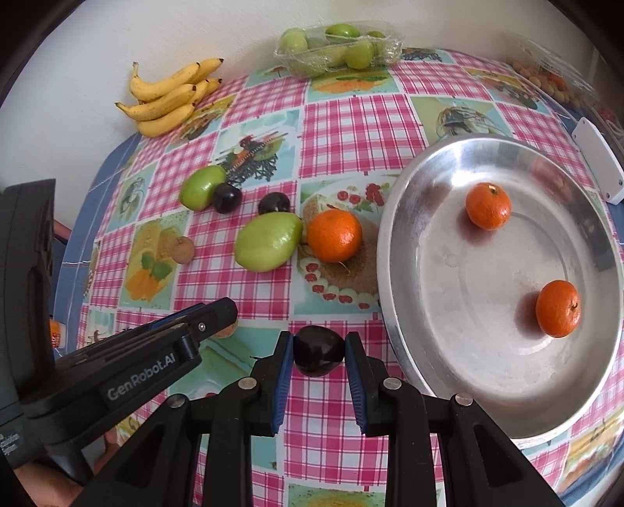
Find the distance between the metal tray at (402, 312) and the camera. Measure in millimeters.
About 129 mm
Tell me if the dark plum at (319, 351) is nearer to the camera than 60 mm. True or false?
False
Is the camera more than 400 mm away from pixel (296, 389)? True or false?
False
